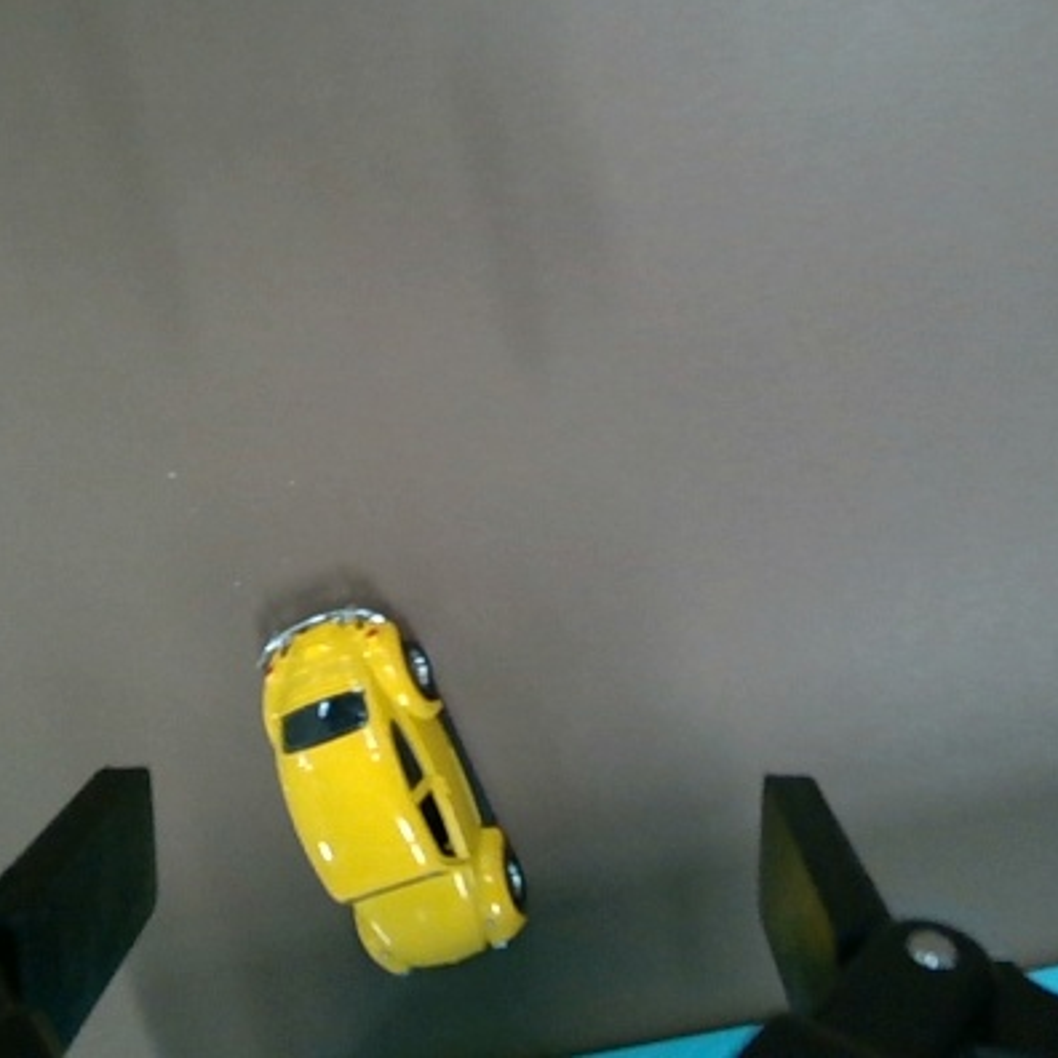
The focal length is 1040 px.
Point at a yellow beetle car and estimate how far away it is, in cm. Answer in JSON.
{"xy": [386, 784], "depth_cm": 27.4}
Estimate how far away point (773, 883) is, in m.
0.139
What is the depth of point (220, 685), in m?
0.308
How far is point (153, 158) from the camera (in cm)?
28.6
